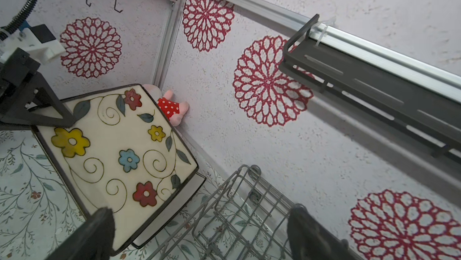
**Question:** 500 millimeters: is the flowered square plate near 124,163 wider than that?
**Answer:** No

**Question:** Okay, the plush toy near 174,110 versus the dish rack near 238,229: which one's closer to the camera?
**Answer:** The dish rack

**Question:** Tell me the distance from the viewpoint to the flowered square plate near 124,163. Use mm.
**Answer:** 321 millimeters

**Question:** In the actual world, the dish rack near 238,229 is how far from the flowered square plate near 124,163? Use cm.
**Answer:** 30.6 centimeters

